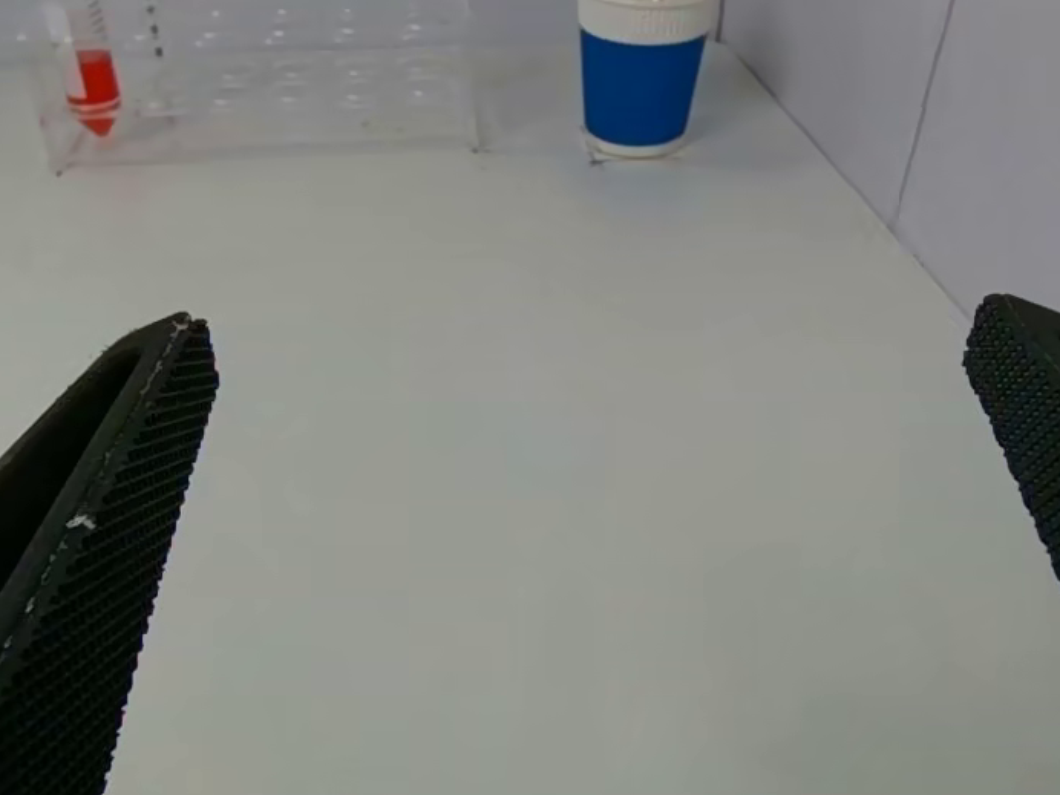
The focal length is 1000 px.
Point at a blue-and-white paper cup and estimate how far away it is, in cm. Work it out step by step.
Pixel: (647, 32)
Edges: (581, 58), (700, 58)
Apparent size = 700 − 581 = 119 px
Real size ≈ 6.3 cm
Distance = focal length × real size / apparent size = 1000 × 6.3 / 119 = 52.9 cm
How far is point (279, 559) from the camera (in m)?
0.324
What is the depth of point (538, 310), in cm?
44.1
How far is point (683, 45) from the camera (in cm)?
51.8
